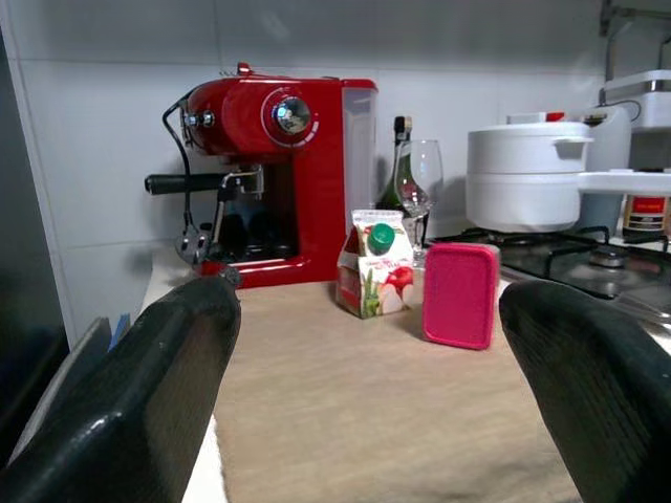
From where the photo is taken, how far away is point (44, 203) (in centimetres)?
66.0

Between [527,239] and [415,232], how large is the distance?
7.44 inches

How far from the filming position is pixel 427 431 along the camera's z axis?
0.28 metres

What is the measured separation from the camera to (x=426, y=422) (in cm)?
28.3

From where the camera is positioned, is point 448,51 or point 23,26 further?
point 448,51

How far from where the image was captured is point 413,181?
2.362ft

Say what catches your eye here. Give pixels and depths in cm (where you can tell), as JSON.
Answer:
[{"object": "dark bottle", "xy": [398, 169], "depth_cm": 75.0}, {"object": "beige cloth", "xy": [346, 389], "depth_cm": 32.8}, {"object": "red coffee machine", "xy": [278, 173]}, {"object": "wine glass", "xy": [421, 189]}, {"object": "small juice carton", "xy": [369, 263], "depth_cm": 47.2}, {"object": "pink lidded box", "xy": [460, 294], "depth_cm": 38.4}]

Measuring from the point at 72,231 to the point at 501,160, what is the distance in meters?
0.70

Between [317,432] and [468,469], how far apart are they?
9.6cm

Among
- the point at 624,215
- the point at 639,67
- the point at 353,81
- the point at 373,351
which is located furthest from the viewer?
the point at 639,67

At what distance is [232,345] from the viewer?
0.10 m

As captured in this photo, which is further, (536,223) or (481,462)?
(536,223)

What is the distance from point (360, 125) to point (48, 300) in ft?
1.61

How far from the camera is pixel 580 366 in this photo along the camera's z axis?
7.2 cm

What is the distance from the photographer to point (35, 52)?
24.61 inches

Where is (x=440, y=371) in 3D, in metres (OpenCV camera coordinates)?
(0.087, 0.098, 0.351)

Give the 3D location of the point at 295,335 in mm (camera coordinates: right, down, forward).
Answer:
(-41, 84, 430)

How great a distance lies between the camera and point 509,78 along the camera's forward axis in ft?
2.98
